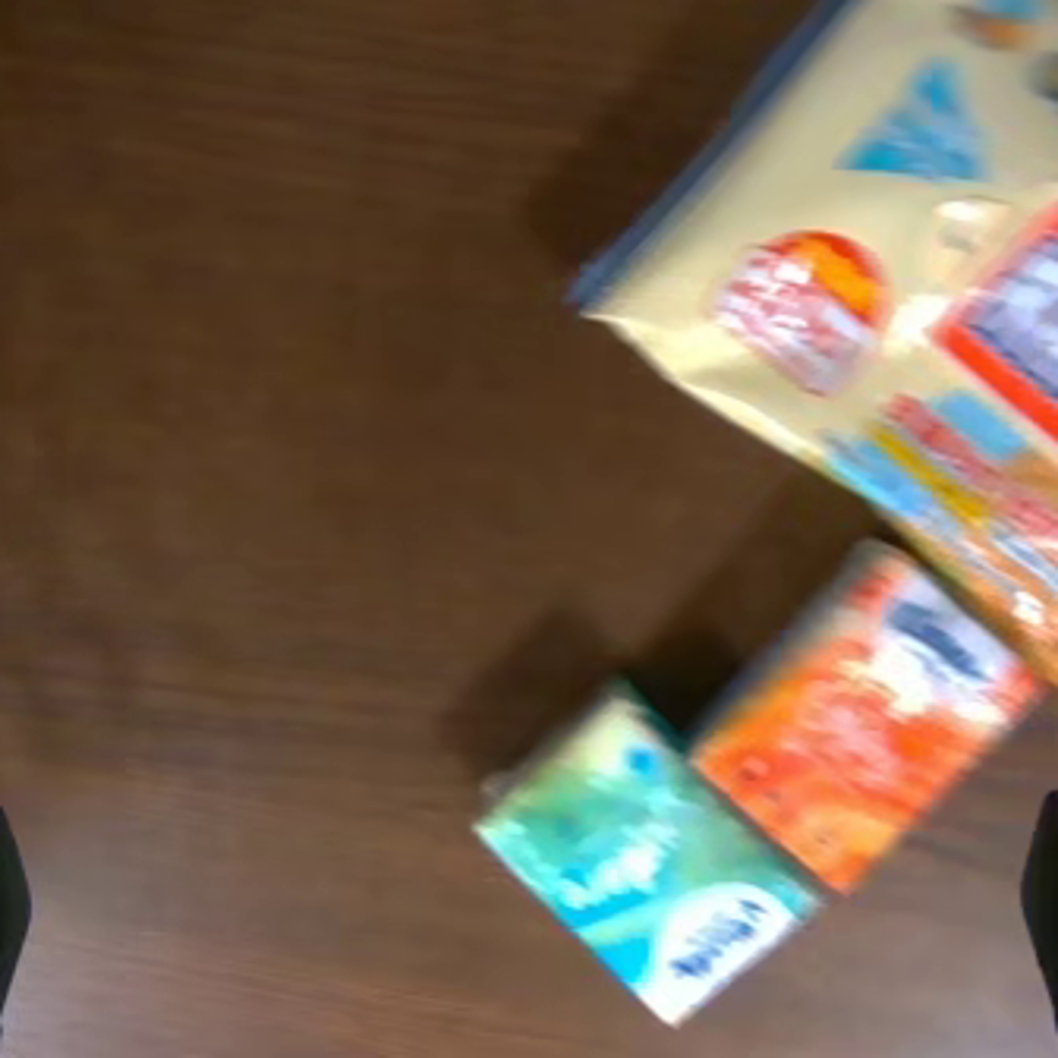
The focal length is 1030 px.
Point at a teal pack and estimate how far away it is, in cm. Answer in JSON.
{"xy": [609, 826], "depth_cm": 25.8}
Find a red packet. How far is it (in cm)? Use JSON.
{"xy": [889, 694], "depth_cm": 25.2}
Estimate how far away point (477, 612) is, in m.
0.287
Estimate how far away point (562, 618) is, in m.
0.285
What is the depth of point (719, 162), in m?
0.248
